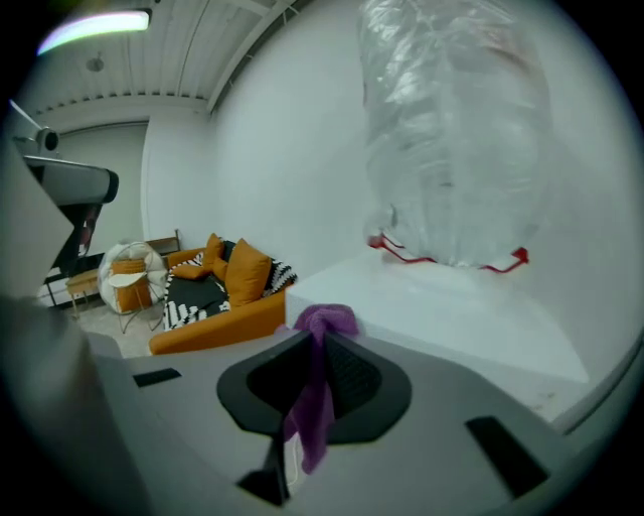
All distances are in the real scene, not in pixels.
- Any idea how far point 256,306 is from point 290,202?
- 514 millimetres.
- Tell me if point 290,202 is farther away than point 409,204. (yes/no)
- Yes.
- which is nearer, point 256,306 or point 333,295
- Point 333,295.
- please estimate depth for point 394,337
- 92 millimetres.
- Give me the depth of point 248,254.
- 789 millimetres.
